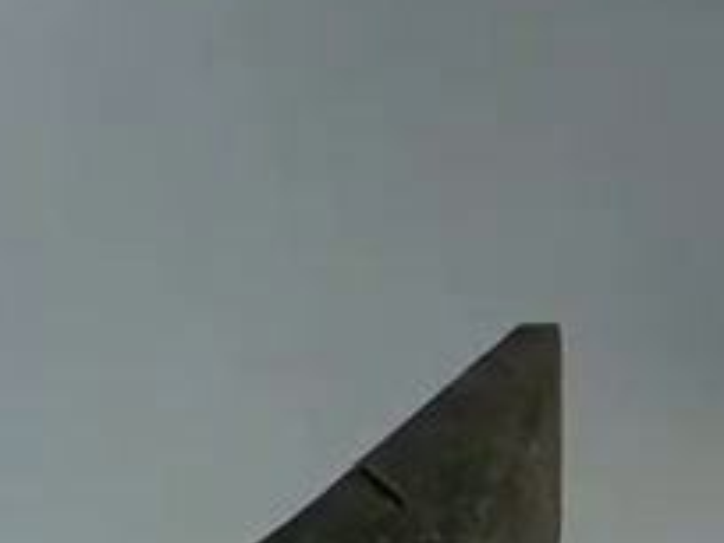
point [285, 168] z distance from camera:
9 in
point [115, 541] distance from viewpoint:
10 in
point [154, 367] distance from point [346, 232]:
2 in
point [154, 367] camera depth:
10 in
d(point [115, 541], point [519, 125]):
5 in
